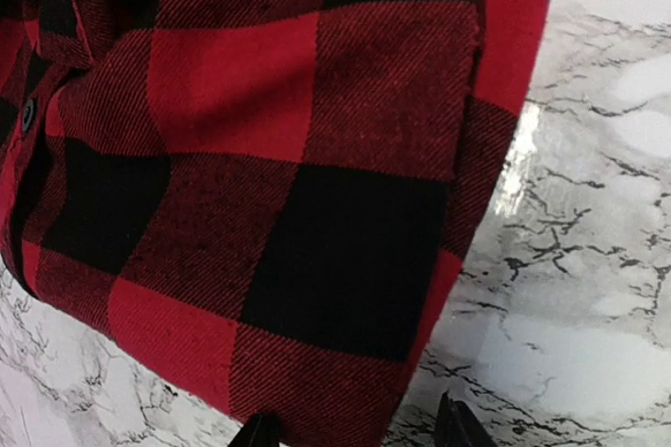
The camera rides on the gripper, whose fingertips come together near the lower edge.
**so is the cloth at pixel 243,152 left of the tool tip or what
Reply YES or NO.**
YES.

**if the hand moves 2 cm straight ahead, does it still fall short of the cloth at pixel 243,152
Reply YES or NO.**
YES.

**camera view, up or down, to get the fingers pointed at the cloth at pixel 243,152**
Up.

